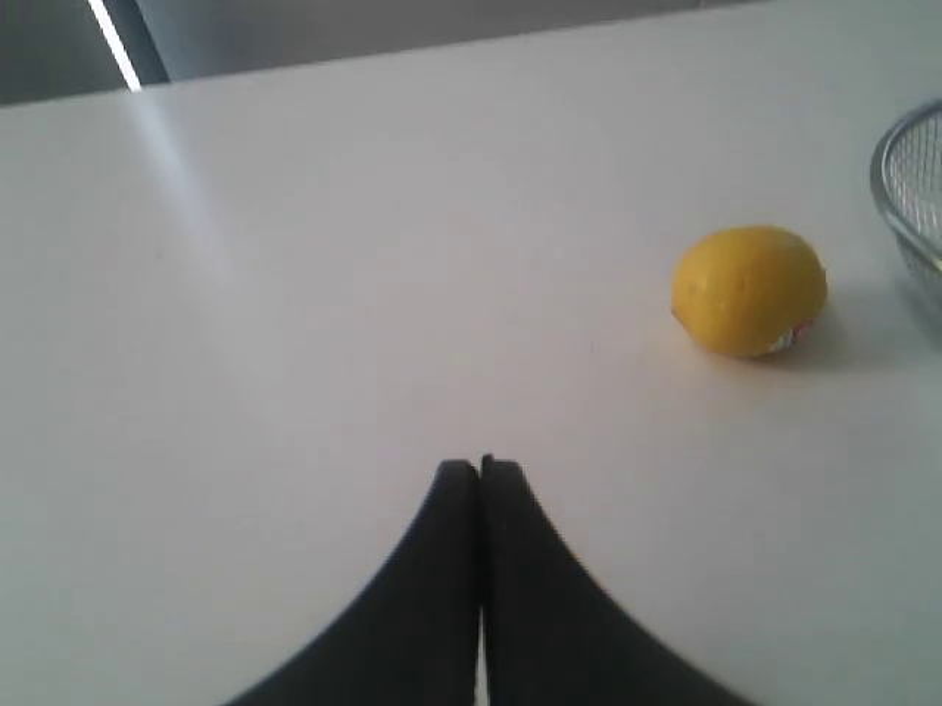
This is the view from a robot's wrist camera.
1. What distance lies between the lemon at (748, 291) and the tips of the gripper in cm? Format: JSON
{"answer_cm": 21.1}
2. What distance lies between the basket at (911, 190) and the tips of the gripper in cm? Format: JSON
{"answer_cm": 32.4}
